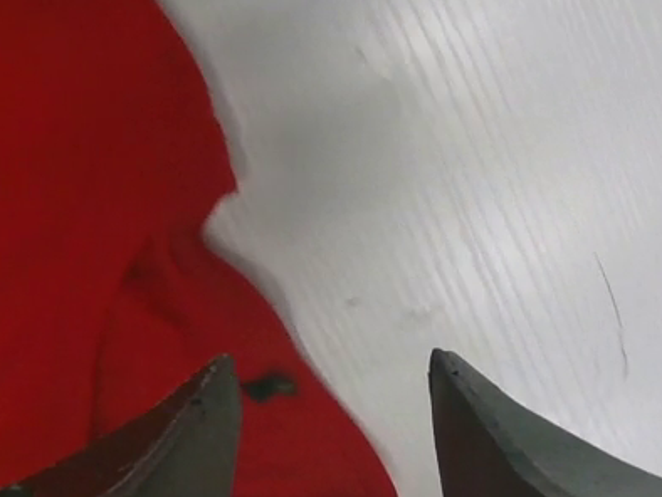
In this photo, of the point at column 83, row 479 and the point at column 639, row 109, the more distant one is the point at column 639, row 109.
The z-distance from the camera to the point at column 27, row 345 is 233 mm.
From where the picture was taken, the point at column 79, row 230 is about 224 mm away.
